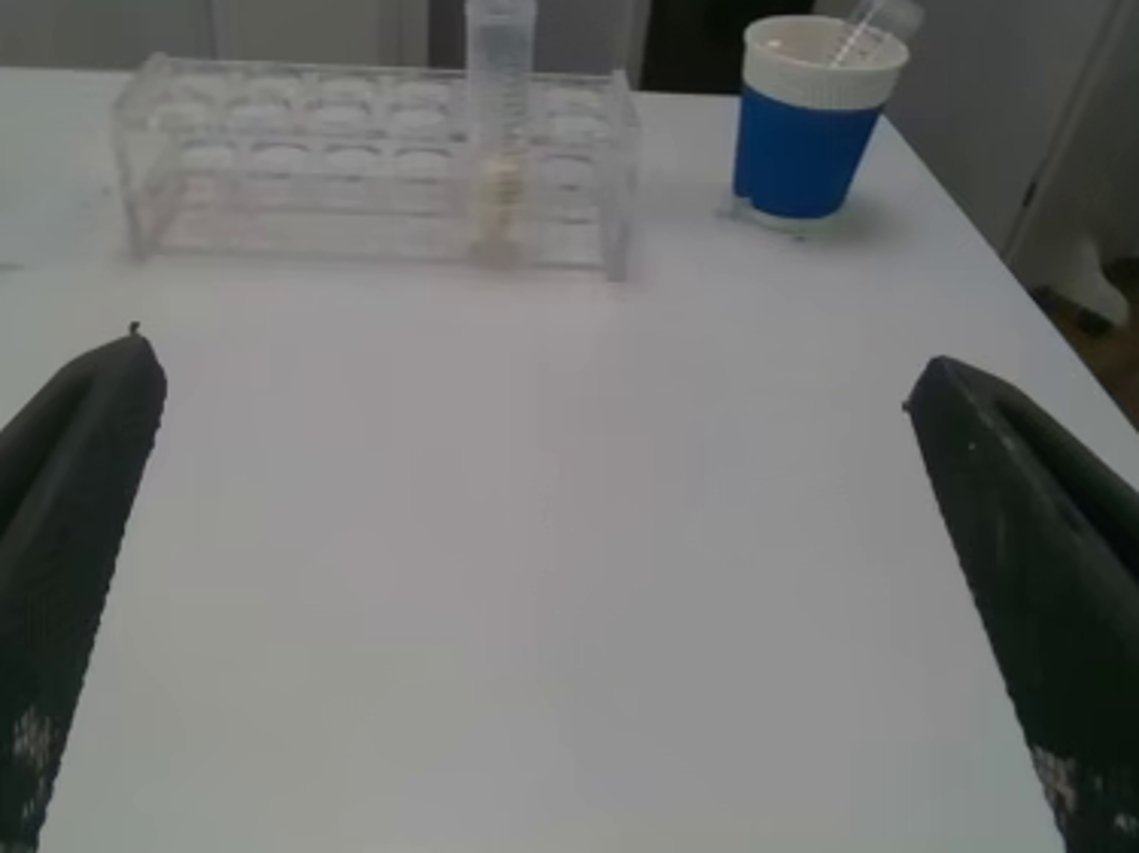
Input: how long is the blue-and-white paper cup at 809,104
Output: Estimated 4 inches.
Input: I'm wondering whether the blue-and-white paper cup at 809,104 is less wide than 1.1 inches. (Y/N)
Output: N.
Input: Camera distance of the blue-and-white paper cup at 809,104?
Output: 19 inches, roughly.
